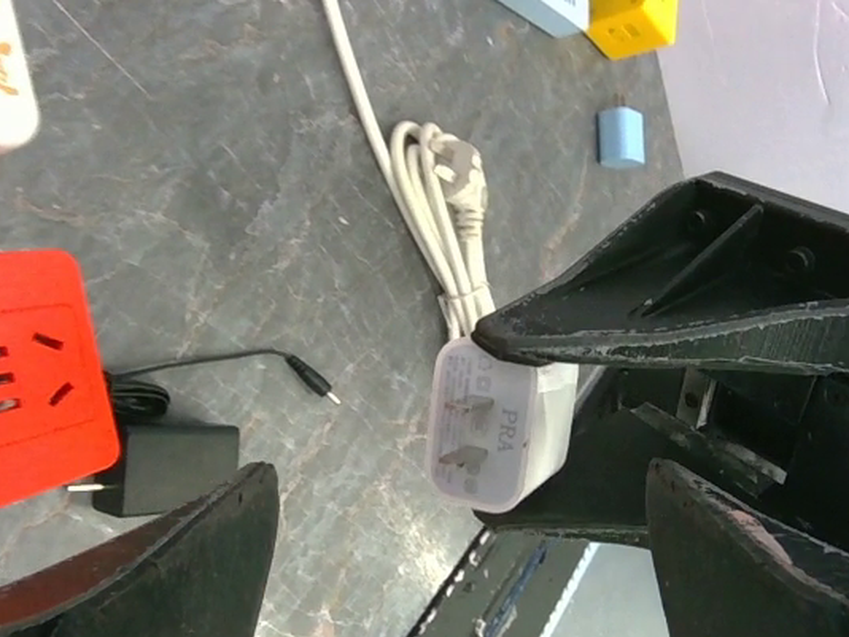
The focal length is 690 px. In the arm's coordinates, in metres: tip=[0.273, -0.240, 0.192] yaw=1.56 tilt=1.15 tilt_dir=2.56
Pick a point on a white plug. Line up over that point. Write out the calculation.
White plug: pixel (500, 412)
Going straight down, the gripper lands at: (127, 436)
Gap right in the picture ≈ 0.019 m
Gap up in the picture ≈ 0.011 m
Picture right, in the arm's axes = (cos(yaw), sin(yaw)) = (cos(1.56), sin(1.56)) = (0.011, 1.000)
Picture up, in the arm's axes = (-sin(yaw), cos(yaw)) = (-1.000, 0.011)
Move = gap right * picture right + gap up * picture up = 0.019 * (0.011, 1.000) + 0.011 * (-1.000, 0.011) = (-0.011, 0.019) m
Target = tip + move = (0.273, -0.240) + (-0.011, 0.019) = (0.262, -0.221) m
Length of the move = sqrt((-0.011)^2 + 0.019^2) = 0.022 m
Already lined up (within 0.02 m)? 0.022 >= 0.02, so no
